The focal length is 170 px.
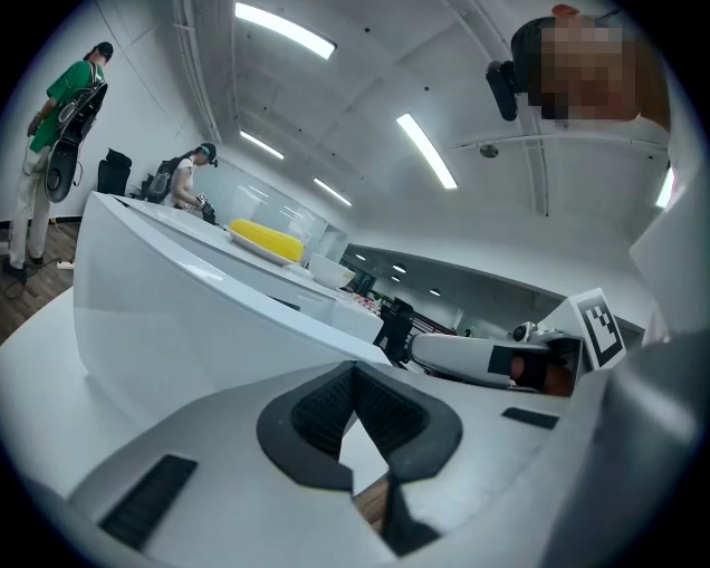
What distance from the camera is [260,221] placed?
4.28 meters

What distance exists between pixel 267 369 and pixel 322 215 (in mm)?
5552

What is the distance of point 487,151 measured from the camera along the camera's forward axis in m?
1.18

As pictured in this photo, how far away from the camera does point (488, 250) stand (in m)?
2.53

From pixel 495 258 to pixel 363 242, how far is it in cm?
352.9

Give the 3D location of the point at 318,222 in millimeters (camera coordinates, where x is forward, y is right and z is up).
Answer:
(5077, -1146, 1945)

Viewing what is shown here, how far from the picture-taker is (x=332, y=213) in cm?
520.9

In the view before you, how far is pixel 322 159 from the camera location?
400.4 centimetres

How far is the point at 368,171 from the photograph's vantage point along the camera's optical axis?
3924 mm

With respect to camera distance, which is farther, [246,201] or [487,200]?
[246,201]

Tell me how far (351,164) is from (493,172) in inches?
133.46

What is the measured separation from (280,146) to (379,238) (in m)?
3.94

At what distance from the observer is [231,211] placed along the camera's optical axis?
3.82 metres

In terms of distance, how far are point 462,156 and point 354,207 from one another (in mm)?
3846

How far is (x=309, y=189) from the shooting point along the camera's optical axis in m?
4.75

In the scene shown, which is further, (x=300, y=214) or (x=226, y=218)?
(x=300, y=214)

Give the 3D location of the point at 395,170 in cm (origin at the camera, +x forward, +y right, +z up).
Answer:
(340.7, 95.0, 263.9)

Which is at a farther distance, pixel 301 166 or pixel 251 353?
pixel 301 166

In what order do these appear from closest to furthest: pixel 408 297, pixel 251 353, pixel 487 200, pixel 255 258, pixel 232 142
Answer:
1. pixel 251 353
2. pixel 255 258
3. pixel 487 200
4. pixel 232 142
5. pixel 408 297

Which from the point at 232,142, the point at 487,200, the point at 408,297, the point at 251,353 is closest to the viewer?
the point at 251,353

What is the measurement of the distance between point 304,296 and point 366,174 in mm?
4902

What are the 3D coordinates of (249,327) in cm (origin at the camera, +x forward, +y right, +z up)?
(10.3, -7.2, -3.0)

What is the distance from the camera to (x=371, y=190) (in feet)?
15.84
